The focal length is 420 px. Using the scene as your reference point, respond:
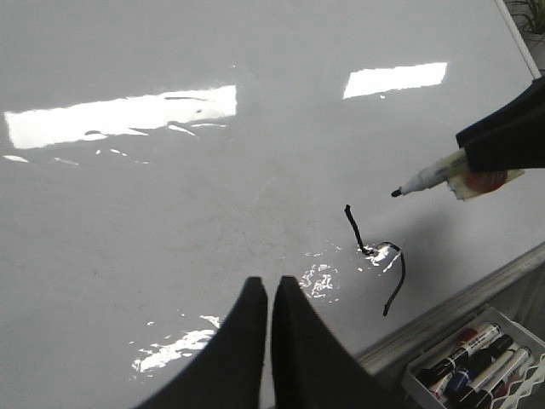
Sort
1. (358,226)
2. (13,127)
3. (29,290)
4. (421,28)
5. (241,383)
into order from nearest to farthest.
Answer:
(241,383), (29,290), (13,127), (358,226), (421,28)

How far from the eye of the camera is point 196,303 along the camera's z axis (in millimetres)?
262

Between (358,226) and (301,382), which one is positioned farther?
(358,226)

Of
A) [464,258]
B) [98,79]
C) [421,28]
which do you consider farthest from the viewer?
[421,28]

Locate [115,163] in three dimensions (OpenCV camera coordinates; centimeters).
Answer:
(-9.9, -1.5, 26.5)

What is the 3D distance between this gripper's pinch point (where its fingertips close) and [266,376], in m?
0.027

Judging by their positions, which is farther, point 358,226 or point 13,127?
point 358,226

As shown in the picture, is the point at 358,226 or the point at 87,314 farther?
the point at 358,226

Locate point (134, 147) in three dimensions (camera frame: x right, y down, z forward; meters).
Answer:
(-0.090, -0.026, 0.275)

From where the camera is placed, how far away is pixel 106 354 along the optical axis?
0.757ft

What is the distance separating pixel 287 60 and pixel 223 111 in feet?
0.287

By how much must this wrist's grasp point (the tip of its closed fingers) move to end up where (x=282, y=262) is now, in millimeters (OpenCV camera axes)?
(7, 21, 184)

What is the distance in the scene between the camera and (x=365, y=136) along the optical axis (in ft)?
1.264

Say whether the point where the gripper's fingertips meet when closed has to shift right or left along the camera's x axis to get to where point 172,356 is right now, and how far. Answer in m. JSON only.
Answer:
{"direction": "left", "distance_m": 0.058}

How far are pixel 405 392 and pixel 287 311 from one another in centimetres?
48.4

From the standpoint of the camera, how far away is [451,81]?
1.581 feet

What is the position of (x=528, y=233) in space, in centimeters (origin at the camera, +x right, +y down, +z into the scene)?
(28.7, 5.2, 47.6)

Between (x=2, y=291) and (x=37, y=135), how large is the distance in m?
0.089

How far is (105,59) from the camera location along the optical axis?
0.283m

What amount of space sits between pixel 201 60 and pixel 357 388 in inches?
11.55

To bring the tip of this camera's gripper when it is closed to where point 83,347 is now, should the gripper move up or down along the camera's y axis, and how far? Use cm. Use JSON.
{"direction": "down", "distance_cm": 5.2}

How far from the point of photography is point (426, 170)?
0.305m

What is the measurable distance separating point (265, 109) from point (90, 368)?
0.214 m

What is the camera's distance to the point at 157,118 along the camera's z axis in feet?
0.947

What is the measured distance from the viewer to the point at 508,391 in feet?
1.618

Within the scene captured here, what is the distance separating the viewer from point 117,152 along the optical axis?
0.879 feet

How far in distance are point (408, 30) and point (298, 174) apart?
251 mm
